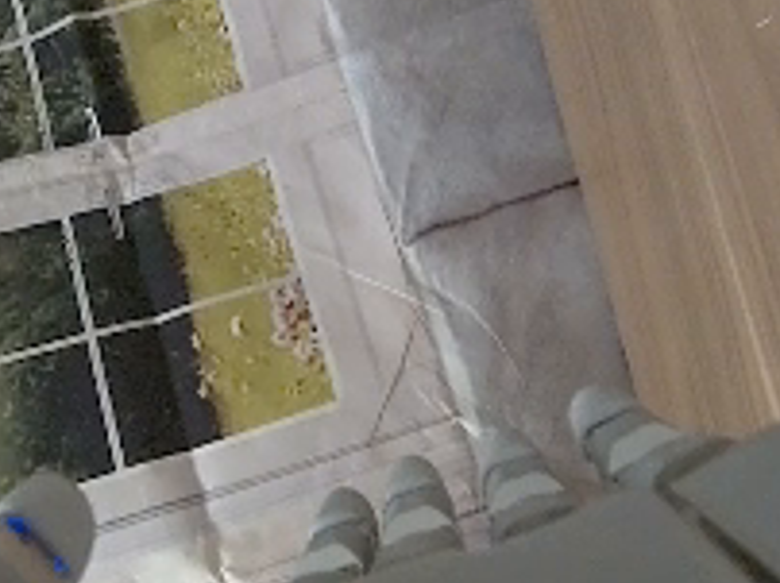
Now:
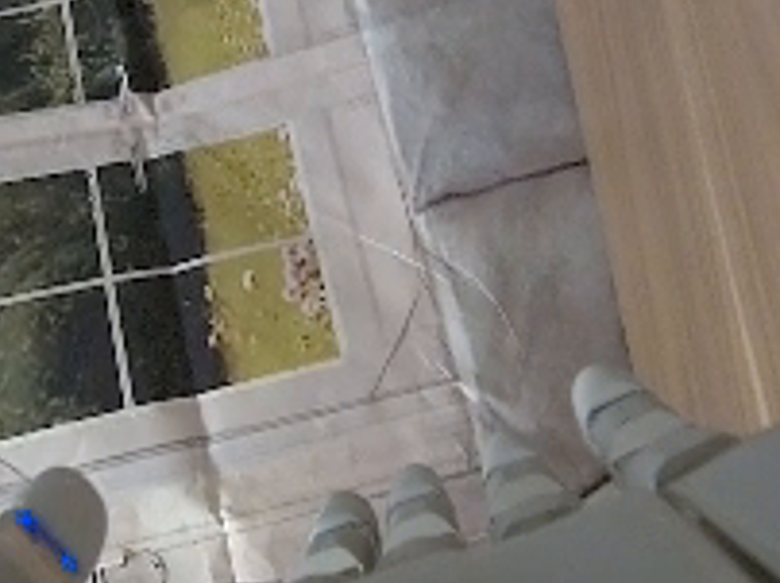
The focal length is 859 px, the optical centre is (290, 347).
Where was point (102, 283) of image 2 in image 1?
[84, 339]
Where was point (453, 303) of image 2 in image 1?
[449, 335]
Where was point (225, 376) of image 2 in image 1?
[218, 429]
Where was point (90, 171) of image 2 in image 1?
[64, 221]
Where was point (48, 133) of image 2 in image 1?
[18, 183]
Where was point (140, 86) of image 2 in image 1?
[111, 128]
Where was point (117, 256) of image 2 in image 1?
[98, 310]
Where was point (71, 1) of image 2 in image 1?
[33, 43]
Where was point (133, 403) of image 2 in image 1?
[123, 464]
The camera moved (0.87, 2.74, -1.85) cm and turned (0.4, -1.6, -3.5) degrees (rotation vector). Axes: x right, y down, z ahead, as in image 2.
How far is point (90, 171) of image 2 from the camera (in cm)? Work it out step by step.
Match in image 1: (64, 221)
Lens distortion: small, but non-square pixels can throw off triangulation
Depth by eye: about 53.5 cm
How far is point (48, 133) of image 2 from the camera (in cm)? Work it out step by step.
Match in image 1: (18, 183)
Lens distortion: small, but non-square pixels can throw off triangulation
Depth by eye: about 54.0 cm
